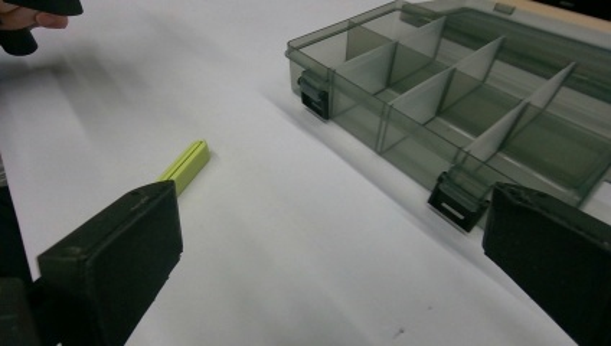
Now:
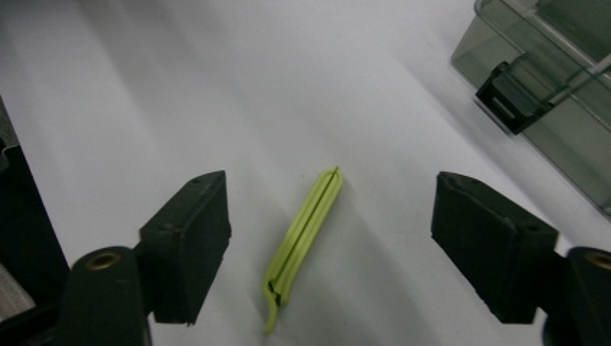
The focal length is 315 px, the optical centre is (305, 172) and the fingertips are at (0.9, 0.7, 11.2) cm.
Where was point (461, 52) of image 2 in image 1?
[294, 83]
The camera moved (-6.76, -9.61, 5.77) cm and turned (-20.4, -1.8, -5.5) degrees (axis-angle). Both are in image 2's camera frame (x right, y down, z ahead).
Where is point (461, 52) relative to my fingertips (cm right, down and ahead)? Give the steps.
In image 1: (294, 83)
Lens distortion: small
Corrected for the turn = (294, 83) rotated by (20.4, 1.8, 5.5) degrees = (319, -58)
Shift in x = 319 − 461 = -142 px
Pixels from centre = 319 − 305 = 14 px
Depth = (focal length × move right − pixels from centre × move ahead) / shift = (315 × (-6.76) − 14 × 5.77) / (-142) = (-2129.4 − 80.78) / (-142) = -2210.18 / (-142) = 15.6 cm
Right of the camera ≈ 7.9 cm
Down from the camera ≈ -6.0 cm
From the fingertips = (right, down, depth) − fingertips = (7.9, -6.0, 15.6) − (0.9, 0.7, 11.2) = (7.0, -6.7, 4.4) cm
Between the fingers? no
